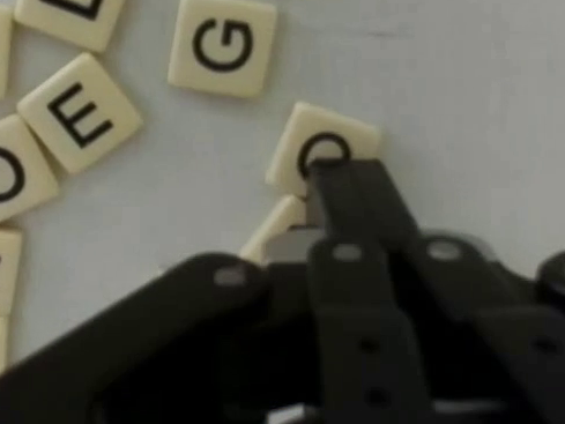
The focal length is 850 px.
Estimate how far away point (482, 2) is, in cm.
17.1
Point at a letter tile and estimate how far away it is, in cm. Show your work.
Location: (82, 113)
Edges: (41, 144), (119, 85)
Apparent size = √((119 − 41)² + (144 − 85)²) = 98 px
Physical size ≈ 2.0 cm
Depth = focal length × physical size ÷ apparent size = 850 × 2.0 ÷ 98 = 17.3 cm
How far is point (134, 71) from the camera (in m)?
0.17
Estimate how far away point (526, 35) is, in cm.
17.3
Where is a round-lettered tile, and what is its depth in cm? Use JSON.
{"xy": [312, 139], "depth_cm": 17.6}
